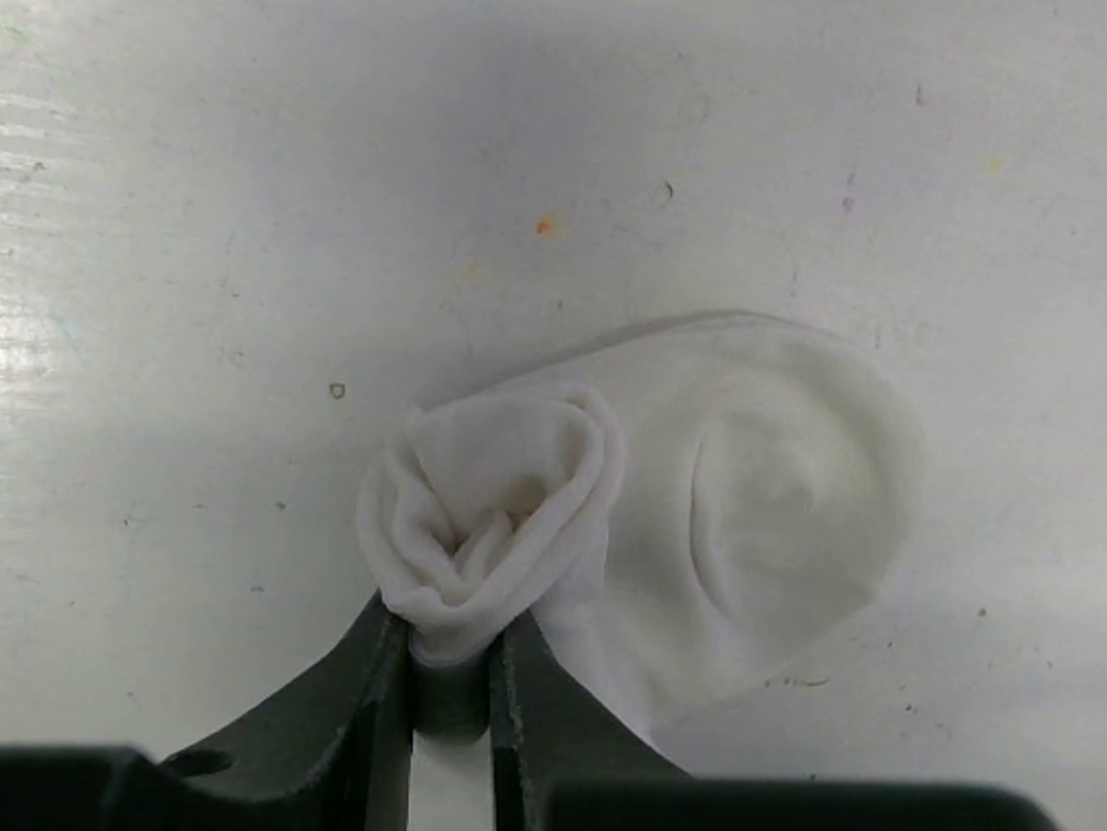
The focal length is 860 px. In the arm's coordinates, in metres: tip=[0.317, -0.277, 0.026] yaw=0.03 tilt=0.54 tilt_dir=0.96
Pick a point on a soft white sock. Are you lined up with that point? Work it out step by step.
Soft white sock: pixel (756, 522)
Spot straight below the gripper: (459, 606)
Gap right in the image ≈ 0.068 m
Gap up in the image ≈ 0.001 m
Image right, in the arm's axes = (cos(yaw), sin(yaw)) = (cos(0.03), sin(0.03)) = (1.000, 0.030)
Image up, in the arm's axes = (-sin(yaw), cos(yaw)) = (-0.030, 1.000)
Move = gap right * image right + gap up * image up = 0.068 * (1.000, 0.030) + 0.001 * (-0.030, 1.000) = (0.068, 0.003) m
Goal = tip + move = (0.317, -0.277) + (0.068, 0.003) = (0.385, -0.274) m
Distance to move = sqrt(0.068^2 + 0.003^2) = 0.068 m
Lined up (within 0.02 m)? 0.068 >= 0.02, so no
